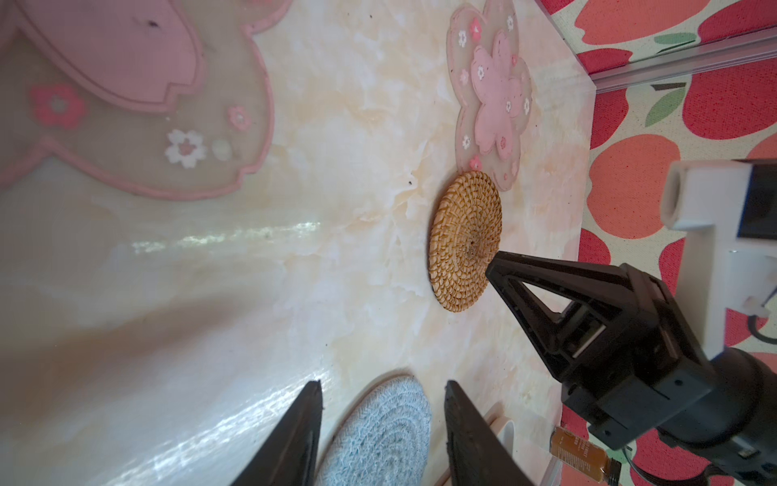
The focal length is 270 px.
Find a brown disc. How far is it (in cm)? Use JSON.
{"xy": [468, 218], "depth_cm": 21.4}
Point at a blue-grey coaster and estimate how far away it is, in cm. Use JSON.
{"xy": [378, 451], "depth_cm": 17.1}
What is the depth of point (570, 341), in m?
0.173
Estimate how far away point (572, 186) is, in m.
0.458
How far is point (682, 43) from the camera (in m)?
0.442
